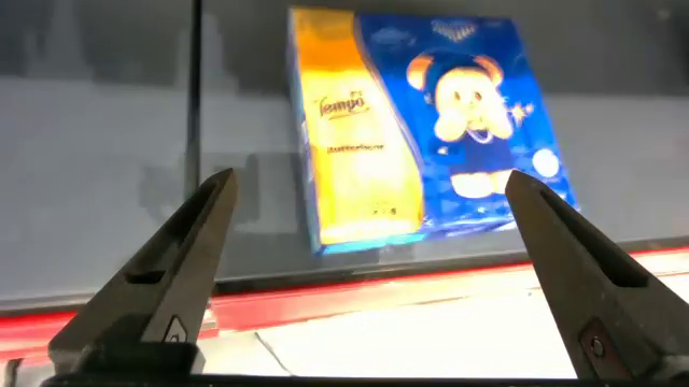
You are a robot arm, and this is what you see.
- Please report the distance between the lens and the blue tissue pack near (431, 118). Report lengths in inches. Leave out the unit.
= 8.1
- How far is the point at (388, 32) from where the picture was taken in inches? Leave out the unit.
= 8.7
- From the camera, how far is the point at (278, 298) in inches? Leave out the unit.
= 8.3
